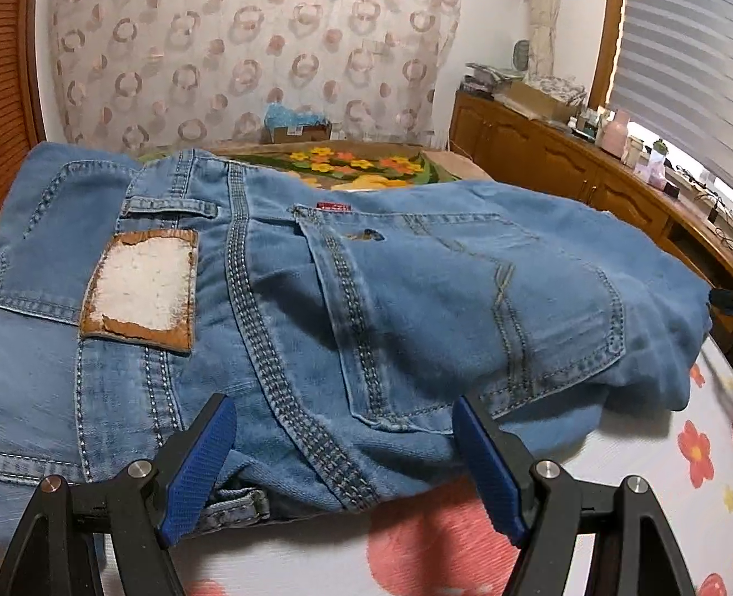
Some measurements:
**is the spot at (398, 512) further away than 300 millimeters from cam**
No

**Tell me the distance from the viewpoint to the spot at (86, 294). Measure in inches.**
4.7 inches

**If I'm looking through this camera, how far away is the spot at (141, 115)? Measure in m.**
1.305 meters

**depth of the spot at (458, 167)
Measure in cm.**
125.0 centimeters

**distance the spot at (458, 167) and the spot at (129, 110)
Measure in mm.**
1637 millimeters

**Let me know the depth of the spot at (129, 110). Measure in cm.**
125.9 centimeters

